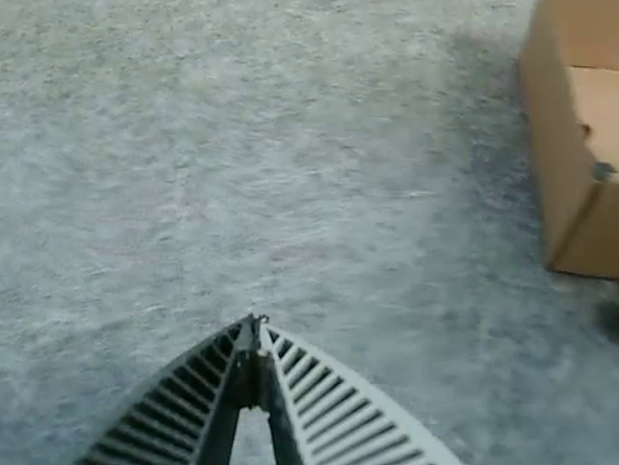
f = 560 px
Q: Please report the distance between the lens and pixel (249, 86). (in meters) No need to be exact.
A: 0.31 meters
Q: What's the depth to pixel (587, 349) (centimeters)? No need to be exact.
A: 21 centimeters
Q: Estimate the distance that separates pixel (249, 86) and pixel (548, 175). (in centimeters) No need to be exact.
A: 16 centimeters
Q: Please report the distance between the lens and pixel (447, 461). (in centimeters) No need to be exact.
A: 8 centimeters
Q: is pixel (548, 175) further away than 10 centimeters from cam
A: yes
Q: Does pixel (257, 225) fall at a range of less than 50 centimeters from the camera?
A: yes
